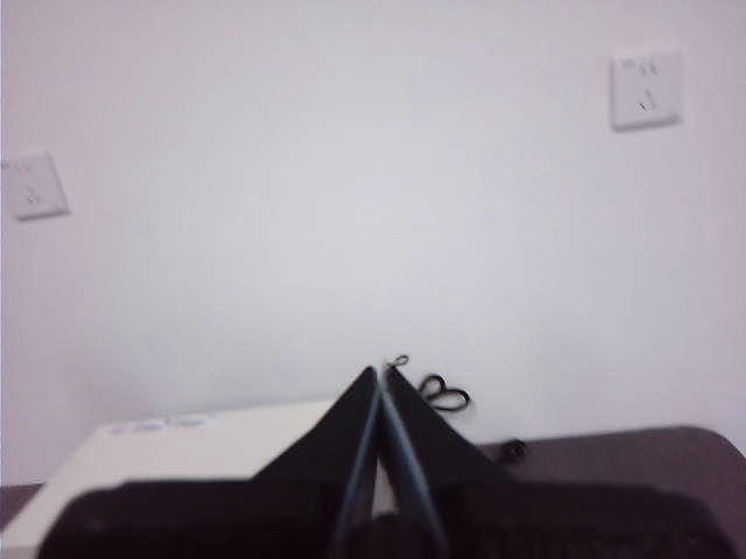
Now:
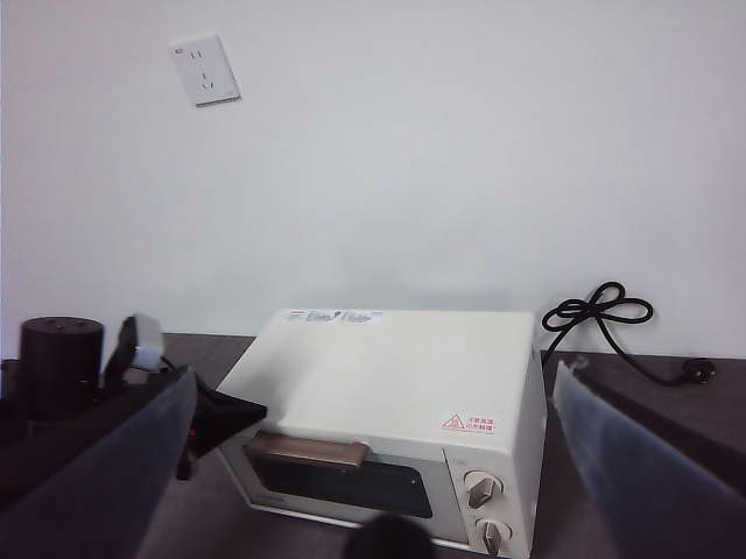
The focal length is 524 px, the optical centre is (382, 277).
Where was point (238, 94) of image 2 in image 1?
[66, 208]
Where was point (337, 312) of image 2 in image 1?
[168, 420]
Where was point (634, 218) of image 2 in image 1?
[443, 314]
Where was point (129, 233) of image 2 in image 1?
out of view
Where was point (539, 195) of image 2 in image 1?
[364, 297]
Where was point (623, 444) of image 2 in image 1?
on the gripper
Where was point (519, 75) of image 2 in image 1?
[339, 195]
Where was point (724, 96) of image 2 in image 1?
[494, 213]
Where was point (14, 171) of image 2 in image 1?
out of view
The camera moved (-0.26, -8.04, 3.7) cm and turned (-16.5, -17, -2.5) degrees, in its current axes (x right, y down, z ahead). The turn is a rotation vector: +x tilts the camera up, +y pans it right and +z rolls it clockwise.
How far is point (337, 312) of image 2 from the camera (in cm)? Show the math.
Same point in image 1: (168, 420)
Lens distortion: small
Corrected for the turn = (168, 420) rotated by (16.5, 17, 2.5) degrees = (337, 255)
Disparity in y = 255 - 312 = -57 px
Pixels from centre = 255 - 277 = -22 px
Depth = (focal length * move down - pixels from centre * move ahead) / disparity = (524 * (-8.04) - (-22) * 3.7) / (-57) = (-4212.96 - (-81.4)) / (-57) = -4131.56 / (-57) = 72.5 cm
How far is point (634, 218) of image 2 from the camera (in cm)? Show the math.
Same point in image 1: (443, 314)
Lens distortion: small
Corrected for the turn = (443, 314) rotated by (16.5, 17, 2.5) degrees = (617, 163)
Disparity in y = 163 - 218 = -55 px
Pixels from centre = 163 - 277 = -114 px
Depth = (focal length * move down - pixels from centre * move ahead) / disparity = (524 * (-8.04) - (-114) * 3.7) / (-55) = (-4212.96 - (-421.8)) / (-55) = -3791.16 / (-55) = 68.9 cm
